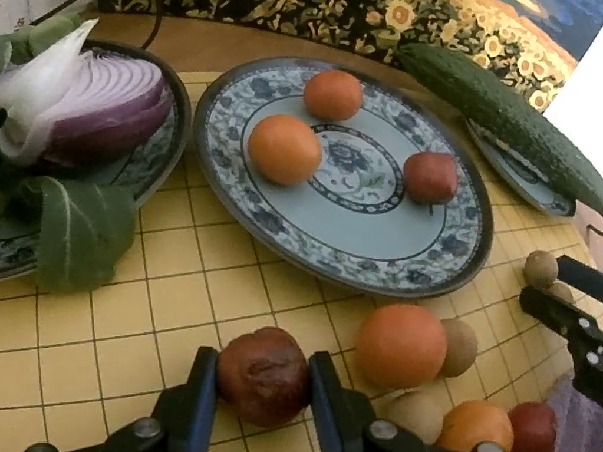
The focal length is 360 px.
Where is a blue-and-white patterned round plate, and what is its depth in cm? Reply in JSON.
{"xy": [349, 225], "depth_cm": 16.9}
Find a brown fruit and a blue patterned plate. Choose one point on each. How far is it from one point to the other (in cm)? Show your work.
Brown fruit: pixel (263, 376), depth ≈ 10.2 cm
Blue patterned plate: pixel (8, 257), depth ≈ 11.9 cm
Gap in the image plane ≈ 10.8 cm
Depth gap = 11.9 − 10.2 = 1.7 cm
Total distance = √(gap in the image plane² + depth gap²) = √(10.8² + 1.7²) = 10.9 cm
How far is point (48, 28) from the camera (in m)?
0.143
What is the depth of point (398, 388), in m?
0.121
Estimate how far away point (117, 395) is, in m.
0.117
